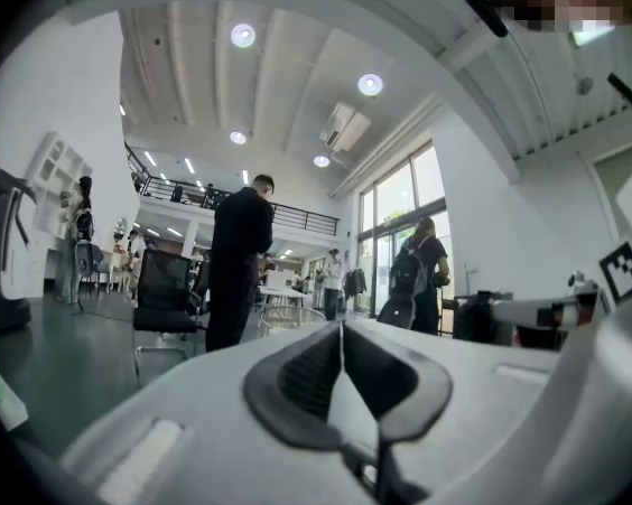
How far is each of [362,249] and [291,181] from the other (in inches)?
148.96

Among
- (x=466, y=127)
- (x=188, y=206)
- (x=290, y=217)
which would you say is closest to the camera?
(x=466, y=127)

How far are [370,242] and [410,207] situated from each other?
1792 millimetres

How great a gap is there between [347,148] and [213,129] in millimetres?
5295

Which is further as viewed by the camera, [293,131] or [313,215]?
[313,215]

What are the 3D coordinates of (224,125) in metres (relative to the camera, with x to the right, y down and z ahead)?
(-3.614, -4.671, 5.098)

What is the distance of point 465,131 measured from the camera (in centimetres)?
192.4

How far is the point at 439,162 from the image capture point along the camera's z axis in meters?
2.525

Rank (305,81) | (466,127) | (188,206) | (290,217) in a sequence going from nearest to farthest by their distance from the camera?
1. (466,127)
2. (305,81)
3. (188,206)
4. (290,217)

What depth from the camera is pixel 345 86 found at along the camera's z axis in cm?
325.1

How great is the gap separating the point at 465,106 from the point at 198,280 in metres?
3.174

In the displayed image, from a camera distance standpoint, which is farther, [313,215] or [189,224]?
[313,215]

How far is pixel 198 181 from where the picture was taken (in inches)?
271.42

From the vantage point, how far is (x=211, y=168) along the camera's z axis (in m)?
5.899

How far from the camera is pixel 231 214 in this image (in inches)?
42.73

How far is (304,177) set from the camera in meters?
6.522

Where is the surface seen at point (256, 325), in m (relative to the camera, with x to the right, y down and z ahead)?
(-1.050, 1.267, 2.814)

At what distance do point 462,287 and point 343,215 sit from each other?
16.458ft

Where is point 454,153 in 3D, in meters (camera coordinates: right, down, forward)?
(2.538, -1.811, 2.209)

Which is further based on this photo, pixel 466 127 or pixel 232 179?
pixel 232 179

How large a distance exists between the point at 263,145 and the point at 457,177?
6.714 meters

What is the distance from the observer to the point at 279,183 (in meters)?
6.196

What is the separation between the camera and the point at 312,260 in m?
8.054
